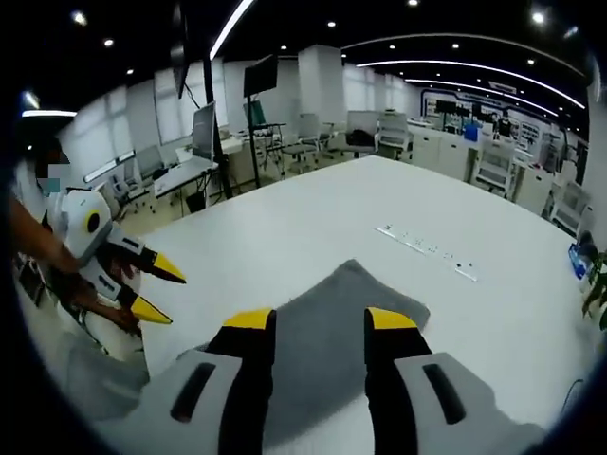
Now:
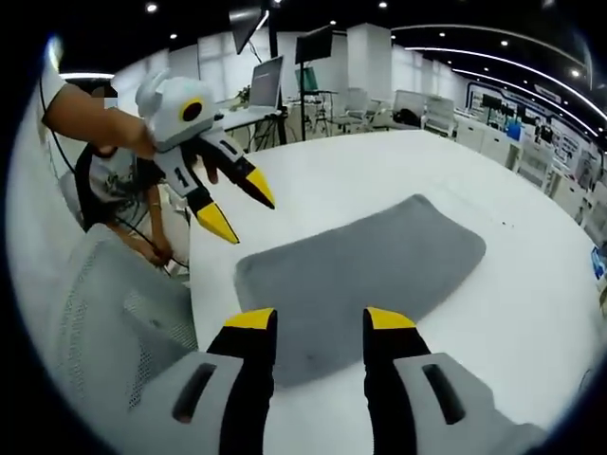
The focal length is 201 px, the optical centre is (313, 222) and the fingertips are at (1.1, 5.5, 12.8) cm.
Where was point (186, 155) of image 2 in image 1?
[102, 262]
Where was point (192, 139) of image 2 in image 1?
[101, 246]
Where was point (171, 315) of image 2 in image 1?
[134, 390]
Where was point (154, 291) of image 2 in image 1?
[118, 378]
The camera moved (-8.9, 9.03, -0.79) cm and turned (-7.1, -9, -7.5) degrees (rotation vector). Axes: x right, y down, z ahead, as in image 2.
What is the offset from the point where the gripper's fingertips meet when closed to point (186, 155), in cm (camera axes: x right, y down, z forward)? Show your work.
In image 1: (102, 262)
Lens distortion: too large to triangulate
Depth by eye ≈ 19.3 cm
Right of the camera ≈ -15.0 cm
Down from the camera ≈ -7.9 cm
From the fingertips = (right, down, depth) − fingertips = (-15.0, -7.9, 19.3) − (1.1, 5.5, 12.8) = (-16.1, -13.4, 6.5) cm
Would closing now pinch that exact spot? no
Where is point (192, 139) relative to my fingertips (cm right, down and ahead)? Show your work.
In image 1: (101, 246)
Lens distortion: too large to triangulate
Depth by eye ≈ 19.4 cm
Right of the camera ≈ -14.6 cm
Down from the camera ≈ -9.9 cm
From the fingertips = (right, down, depth) − fingertips = (-14.6, -9.9, 19.4) − (1.1, 5.5, 12.8) = (-15.7, -15.4, 6.6) cm
Would closing now pinch that exact spot? no
